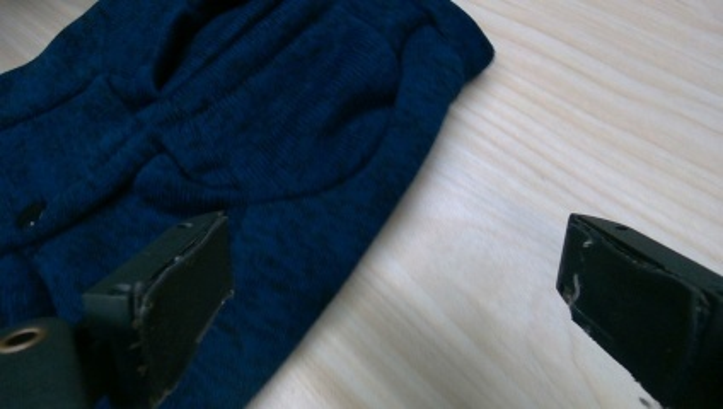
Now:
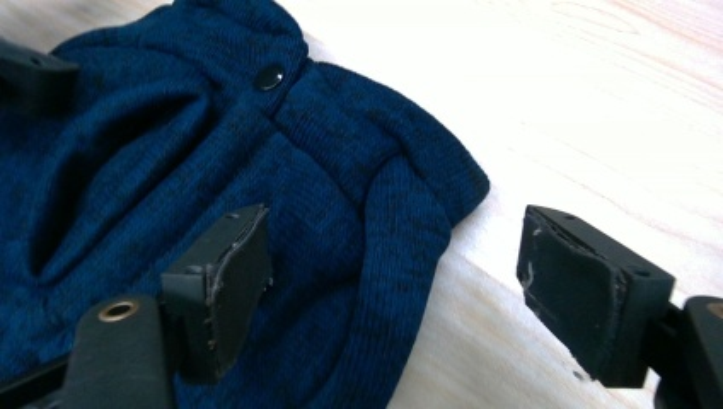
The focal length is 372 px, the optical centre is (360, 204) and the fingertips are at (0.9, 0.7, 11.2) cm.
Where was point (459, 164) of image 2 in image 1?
[473, 32]
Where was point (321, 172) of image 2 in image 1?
[371, 28]
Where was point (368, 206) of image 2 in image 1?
[405, 49]
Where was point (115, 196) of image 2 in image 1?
[215, 42]
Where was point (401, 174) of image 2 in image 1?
[430, 33]
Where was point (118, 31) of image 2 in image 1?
out of view
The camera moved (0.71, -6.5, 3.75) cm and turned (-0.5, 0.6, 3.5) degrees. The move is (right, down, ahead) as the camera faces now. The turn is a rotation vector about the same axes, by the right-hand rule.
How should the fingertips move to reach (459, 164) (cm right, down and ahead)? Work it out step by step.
In image 1: (473, 32)
Lens distortion: small
Corrected for the turn = (473, 32) rotated by (0.5, -0.6, -3.5) degrees = (458, 22)
Shift in y = 22 − 164 = -142 px
Pixels from centre = 22 − 204 = -182 px
Depth = (focal length × move down − pixels from centre × move ahead) ÷ shift = (372 × (-6.5) − (-182) × 3.75) ÷ (-142) = (-2418 − (-682.5)) ÷ (-142) = -1735.5 ÷ (-142) = 12.2 cm
Right of the camera = (x − centre x) × depth ÷ focal length = (459 − 360) × 12.2 ÷ 372 = 3.2 cm
Down from the camera = (y − centre y) × depth ÷ focal length = (164 − 204) × 12.2 ÷ 372 = -1.3 cm
Offset = (right, down, depth) − fingertips = (3.2, -1.3, 12.2) − (0.9, 0.7, 11.2) = (2.3, -2.0, 1.0) cm
Between the fingers? no
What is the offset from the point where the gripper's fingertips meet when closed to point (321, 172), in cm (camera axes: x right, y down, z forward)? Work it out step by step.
In image 1: (371, 28)
Lens distortion: small
Corrected for the turn = (371, 28) rotated by (0.5, -0.6, -3.5) degrees = (356, 24)
Shift in y = 24 − 172 = -148 px
Pixels from centre = 24 − 204 = -180 px
Depth = (focal length × move down − pixels from centre × move ahead) ÷ shift = (372 × (-6.5) − (-180) × 3.75) ÷ (-148) = (-2418 − (-675)) ÷ (-148) = -1743 ÷ (-148) = 11.8 cm
Right of the camera = (x − centre x) × depth ÷ focal length = (321 − 360) × 11.8 ÷ 372 = -1.2 cm
Down from the camera = (y − centre y) × depth ÷ focal length = (172 − 204) × 11.8 ÷ 372 = -1.0 cm
Offset = (right, down, depth) − fingertips = (-1.2, -1.0, 11.8) − (0.9, 0.7, 11.2) = (-2.1, -1.7, 0.6) cm
Between the fingers? maybe
